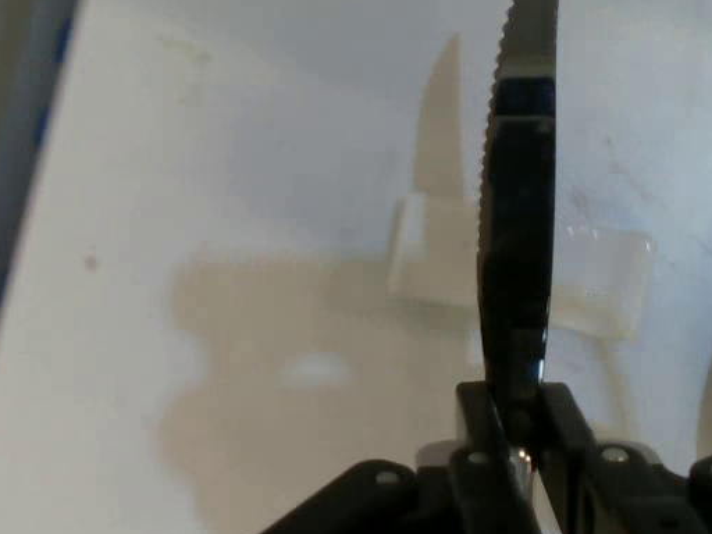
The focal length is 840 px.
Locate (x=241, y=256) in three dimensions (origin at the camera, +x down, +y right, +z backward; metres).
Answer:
(-0.003, -0.038, -0.278)

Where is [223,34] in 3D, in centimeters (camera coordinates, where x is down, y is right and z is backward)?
(-7.6, -4.3, -27.6)

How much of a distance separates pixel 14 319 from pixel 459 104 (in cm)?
16.7

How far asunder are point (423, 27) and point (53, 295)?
153 mm

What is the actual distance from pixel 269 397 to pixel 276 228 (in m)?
0.06

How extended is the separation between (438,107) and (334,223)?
4.9 cm

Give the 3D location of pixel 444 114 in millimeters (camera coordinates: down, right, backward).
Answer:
(-48, 28, -265)

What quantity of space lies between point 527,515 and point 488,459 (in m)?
0.02

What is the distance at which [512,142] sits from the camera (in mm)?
154

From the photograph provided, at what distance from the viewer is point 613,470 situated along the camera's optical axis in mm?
131

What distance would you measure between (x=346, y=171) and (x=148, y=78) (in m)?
0.07

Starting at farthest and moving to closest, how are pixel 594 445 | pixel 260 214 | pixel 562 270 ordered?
1. pixel 260 214
2. pixel 562 270
3. pixel 594 445

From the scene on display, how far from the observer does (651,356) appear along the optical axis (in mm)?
256

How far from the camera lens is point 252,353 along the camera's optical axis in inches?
10.96

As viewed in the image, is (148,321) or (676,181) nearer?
(676,181)

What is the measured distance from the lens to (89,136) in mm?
286

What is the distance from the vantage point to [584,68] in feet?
0.84

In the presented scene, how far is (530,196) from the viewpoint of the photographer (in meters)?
0.16

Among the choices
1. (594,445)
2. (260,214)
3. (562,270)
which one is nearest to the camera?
(594,445)

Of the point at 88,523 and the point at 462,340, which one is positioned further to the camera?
the point at 88,523

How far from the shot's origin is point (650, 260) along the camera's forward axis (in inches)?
9.71

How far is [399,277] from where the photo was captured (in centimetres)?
26.1

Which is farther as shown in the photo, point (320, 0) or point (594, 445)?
point (320, 0)
